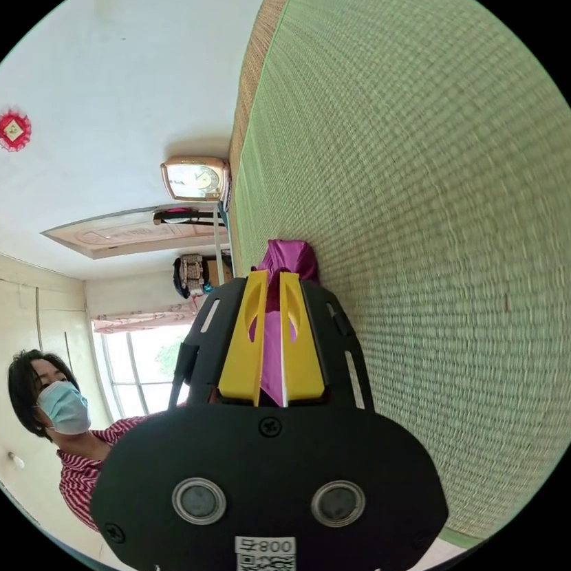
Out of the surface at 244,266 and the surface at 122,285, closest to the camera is the surface at 244,266.
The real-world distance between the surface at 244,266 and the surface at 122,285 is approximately 3.3 m.
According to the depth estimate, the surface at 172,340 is 3.1 m from the camera.
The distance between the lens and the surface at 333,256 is 0.2 m.
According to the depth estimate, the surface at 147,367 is 2.9 m from the camera.
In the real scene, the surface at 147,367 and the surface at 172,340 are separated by 0.8 m, point to point.
